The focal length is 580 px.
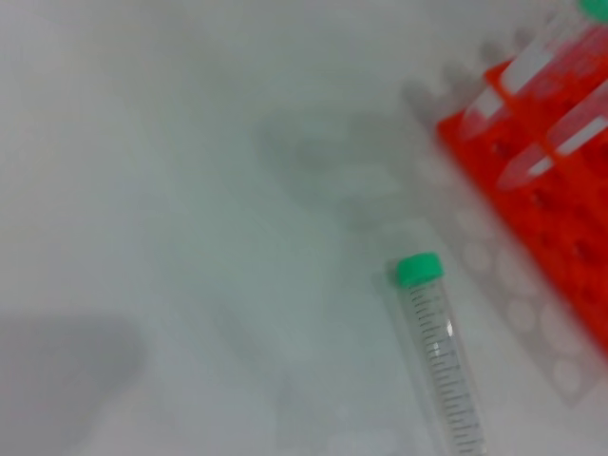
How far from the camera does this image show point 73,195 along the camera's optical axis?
24.3 centimetres

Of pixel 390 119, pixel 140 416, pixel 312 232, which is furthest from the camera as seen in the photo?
pixel 390 119

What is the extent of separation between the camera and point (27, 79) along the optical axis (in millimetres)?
257

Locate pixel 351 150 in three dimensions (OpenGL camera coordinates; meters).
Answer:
(0.028, 0.042, -0.302)

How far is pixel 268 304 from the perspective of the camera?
25.1cm

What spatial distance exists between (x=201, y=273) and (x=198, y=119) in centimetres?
7.9

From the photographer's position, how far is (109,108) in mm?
265

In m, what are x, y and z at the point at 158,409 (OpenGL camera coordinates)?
(-0.053, -0.068, -0.220)

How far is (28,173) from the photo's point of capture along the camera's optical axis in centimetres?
24.1

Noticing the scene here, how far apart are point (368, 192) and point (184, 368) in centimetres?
12.7

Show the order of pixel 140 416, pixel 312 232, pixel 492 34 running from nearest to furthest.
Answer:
pixel 140 416
pixel 312 232
pixel 492 34

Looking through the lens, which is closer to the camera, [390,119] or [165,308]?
[165,308]

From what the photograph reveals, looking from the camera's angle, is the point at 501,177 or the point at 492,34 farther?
the point at 492,34

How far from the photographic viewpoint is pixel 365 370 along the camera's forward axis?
0.25 meters

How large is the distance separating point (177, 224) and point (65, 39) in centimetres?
10.4

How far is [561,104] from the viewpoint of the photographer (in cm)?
31.6

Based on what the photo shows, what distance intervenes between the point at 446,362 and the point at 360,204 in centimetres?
8.6

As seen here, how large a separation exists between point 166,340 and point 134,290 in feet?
0.08

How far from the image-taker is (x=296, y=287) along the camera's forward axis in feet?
0.85

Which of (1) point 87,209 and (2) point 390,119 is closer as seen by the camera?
(1) point 87,209

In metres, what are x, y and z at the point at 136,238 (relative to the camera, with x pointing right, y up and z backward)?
(-0.068, -0.004, -0.244)

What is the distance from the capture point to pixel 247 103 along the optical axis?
0.29 meters

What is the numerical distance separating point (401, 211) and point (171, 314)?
0.420ft
